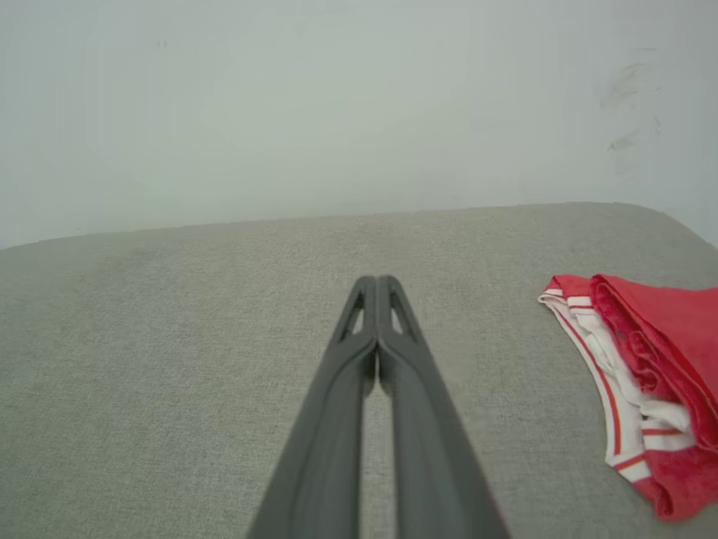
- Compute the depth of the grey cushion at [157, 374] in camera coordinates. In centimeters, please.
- ~31.0 cm.
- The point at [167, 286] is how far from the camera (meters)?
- ~0.419 m.
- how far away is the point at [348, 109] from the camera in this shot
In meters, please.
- ~0.623 m.
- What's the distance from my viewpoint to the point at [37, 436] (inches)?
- ~11.0 in.
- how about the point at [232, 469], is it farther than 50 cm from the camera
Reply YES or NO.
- NO.
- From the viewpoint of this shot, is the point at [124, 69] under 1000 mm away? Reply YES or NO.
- YES.
